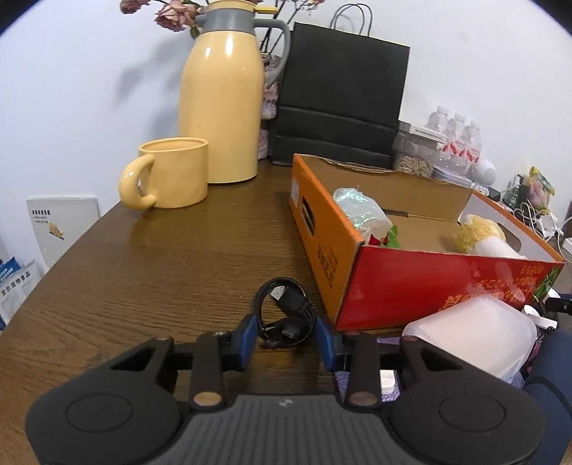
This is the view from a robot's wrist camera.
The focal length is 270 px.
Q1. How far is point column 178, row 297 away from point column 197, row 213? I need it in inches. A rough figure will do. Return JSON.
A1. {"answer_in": 6}

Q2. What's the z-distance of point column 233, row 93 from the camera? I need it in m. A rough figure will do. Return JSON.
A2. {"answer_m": 0.33}

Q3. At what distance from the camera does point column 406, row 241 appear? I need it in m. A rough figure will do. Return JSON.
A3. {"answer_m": 0.32}

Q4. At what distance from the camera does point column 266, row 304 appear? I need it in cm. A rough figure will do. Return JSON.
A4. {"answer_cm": 20}

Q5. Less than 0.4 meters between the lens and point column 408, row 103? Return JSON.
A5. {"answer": false}

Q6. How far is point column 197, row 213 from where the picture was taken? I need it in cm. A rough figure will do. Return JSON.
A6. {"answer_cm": 31}

